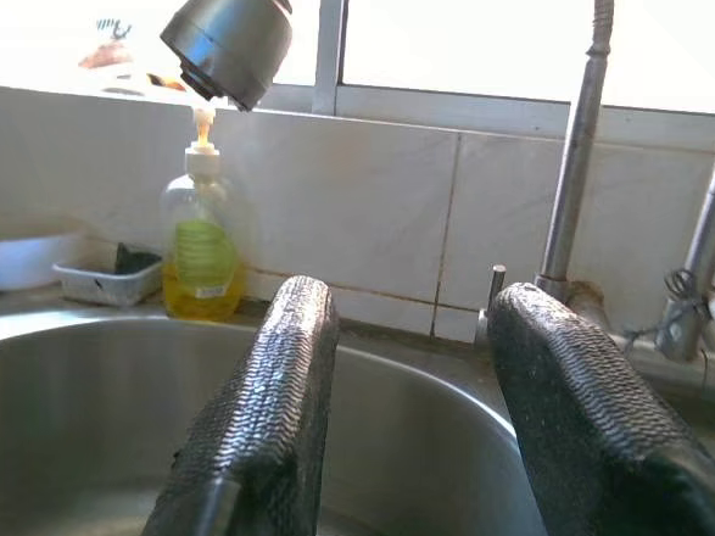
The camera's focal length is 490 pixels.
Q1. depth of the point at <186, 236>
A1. 441 mm.

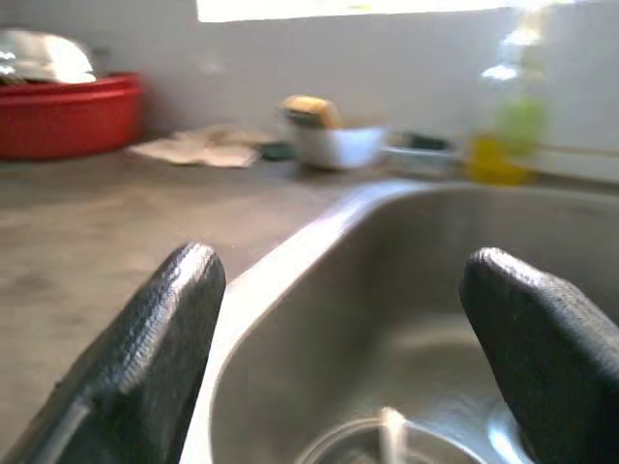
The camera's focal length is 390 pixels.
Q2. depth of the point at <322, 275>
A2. 322 mm.

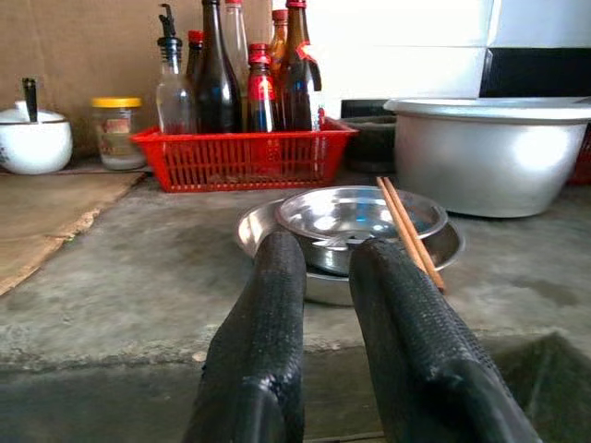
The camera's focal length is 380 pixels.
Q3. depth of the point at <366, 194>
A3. 380 mm.

